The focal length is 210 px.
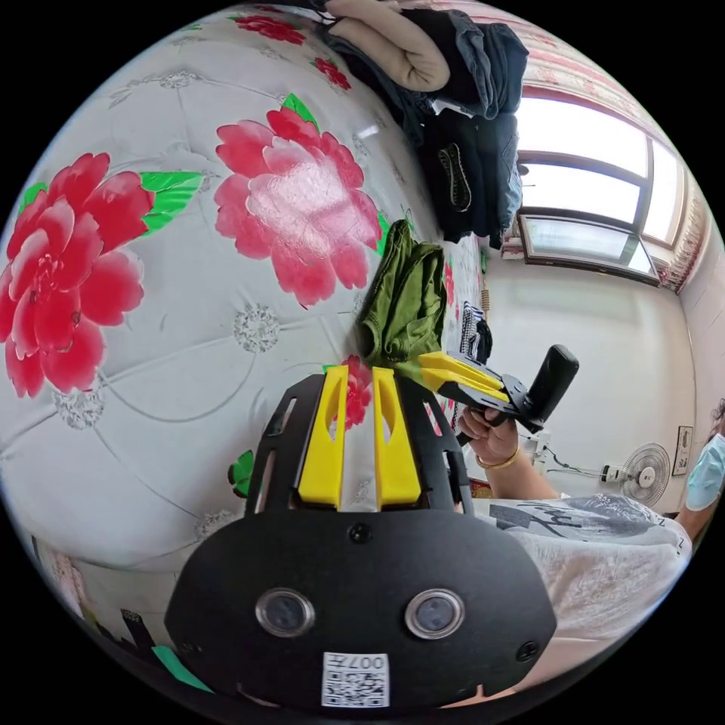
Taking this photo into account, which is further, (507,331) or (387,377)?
(507,331)

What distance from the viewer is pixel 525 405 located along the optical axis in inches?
8.56

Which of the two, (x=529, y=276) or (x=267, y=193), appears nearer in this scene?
(x=267, y=193)

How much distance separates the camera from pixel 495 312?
1.607 metres

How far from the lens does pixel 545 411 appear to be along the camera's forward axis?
0.678 feet

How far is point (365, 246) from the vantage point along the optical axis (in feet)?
0.690

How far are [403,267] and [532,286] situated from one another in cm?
192.1

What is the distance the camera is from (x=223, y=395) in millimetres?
111

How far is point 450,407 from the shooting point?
712mm

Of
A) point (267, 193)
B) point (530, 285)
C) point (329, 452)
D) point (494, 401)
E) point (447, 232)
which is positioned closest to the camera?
point (329, 452)

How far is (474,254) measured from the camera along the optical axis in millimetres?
1182

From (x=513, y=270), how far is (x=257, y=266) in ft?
7.219

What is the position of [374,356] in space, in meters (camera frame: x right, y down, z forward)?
(0.010, -0.014, 0.238)

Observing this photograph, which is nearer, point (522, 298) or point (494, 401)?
point (494, 401)

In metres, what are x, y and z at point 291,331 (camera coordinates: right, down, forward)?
(-0.054, -0.028, 0.150)

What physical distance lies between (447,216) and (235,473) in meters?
0.579

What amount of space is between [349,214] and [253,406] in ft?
0.652

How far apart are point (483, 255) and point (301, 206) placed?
6.917ft

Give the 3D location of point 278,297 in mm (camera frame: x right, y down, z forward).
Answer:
(-61, -50, 137)

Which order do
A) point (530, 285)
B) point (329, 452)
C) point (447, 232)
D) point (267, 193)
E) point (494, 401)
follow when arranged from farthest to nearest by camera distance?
point (530, 285) > point (447, 232) > point (494, 401) > point (267, 193) > point (329, 452)

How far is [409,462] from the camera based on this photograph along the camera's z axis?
0.072 metres

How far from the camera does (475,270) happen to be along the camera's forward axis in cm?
117.8

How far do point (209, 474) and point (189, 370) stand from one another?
0.064 metres
